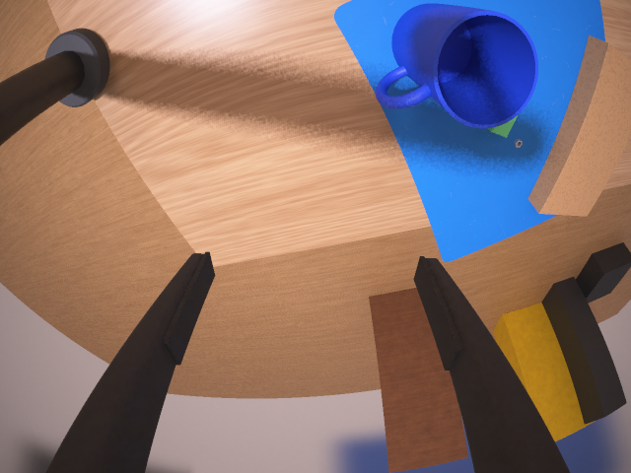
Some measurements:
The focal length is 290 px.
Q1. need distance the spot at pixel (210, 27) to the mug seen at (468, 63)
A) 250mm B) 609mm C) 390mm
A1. A

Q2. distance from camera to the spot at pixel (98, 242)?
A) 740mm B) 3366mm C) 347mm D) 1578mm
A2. D

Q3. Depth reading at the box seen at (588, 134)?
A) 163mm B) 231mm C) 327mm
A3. B

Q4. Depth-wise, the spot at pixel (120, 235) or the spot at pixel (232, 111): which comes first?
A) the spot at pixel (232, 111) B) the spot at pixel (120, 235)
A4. A

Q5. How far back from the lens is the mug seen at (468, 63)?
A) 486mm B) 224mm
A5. B

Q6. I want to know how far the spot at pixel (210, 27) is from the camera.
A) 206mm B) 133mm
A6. A

